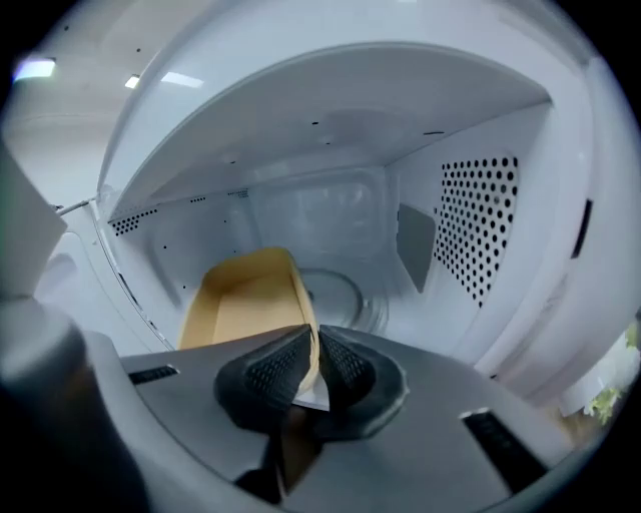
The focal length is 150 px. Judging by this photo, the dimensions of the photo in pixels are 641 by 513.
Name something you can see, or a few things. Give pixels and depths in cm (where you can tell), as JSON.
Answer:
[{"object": "tan rectangular container", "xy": [245, 305], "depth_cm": 16.2}, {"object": "glass turntable", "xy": [341, 301]}]

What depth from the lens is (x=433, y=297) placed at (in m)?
0.097

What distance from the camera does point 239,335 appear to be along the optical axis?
0.469 ft

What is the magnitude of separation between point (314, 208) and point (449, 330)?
272mm

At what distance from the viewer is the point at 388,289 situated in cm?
21.1

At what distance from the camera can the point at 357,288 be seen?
0.232 metres

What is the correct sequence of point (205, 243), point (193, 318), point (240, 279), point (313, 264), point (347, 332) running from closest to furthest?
point (347, 332)
point (193, 318)
point (240, 279)
point (205, 243)
point (313, 264)

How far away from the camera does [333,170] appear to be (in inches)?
9.80

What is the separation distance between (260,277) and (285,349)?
0.134 m

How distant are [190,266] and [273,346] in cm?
20.7

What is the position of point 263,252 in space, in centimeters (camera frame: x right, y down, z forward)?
(-7.0, 0.0, 18.4)

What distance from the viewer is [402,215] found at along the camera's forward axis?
0.586ft

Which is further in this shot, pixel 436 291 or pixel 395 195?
pixel 395 195

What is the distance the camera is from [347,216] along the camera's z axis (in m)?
0.283

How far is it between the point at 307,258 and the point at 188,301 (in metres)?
0.232

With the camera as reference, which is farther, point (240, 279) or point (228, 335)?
point (240, 279)

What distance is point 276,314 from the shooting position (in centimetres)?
15.1

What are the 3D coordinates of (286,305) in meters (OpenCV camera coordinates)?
(-0.035, 0.056, 0.155)
